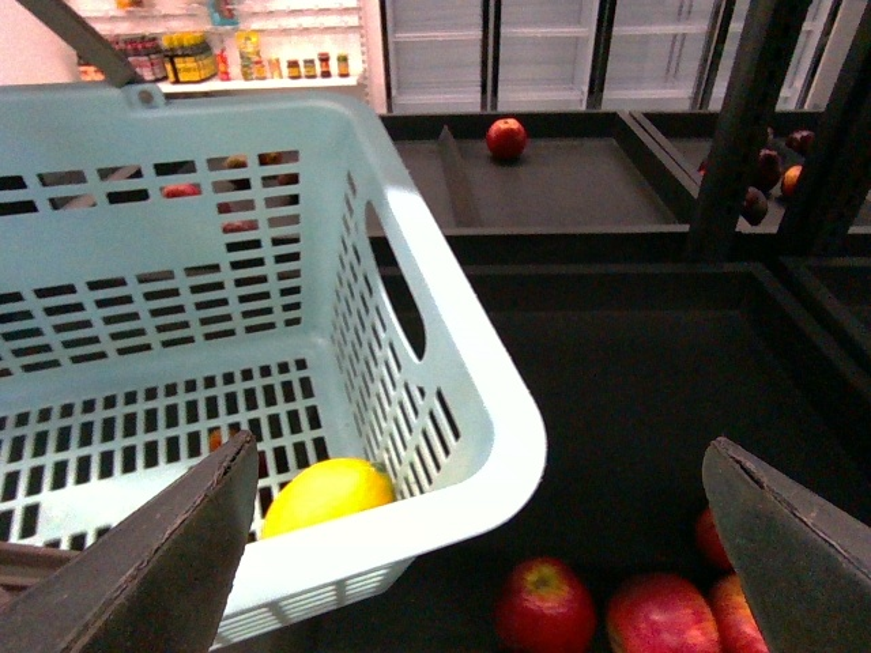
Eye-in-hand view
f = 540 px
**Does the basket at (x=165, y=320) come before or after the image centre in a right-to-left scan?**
after

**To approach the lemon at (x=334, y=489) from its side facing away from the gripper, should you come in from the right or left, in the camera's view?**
left

